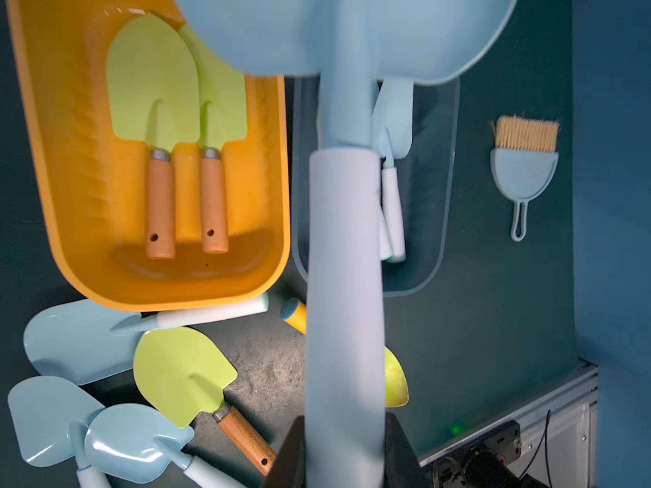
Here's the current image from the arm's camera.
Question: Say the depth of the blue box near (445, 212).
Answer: 28.5 cm.

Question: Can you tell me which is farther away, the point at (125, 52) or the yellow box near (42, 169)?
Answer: The point at (125, 52).

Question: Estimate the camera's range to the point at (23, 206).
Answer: 24.9 cm.

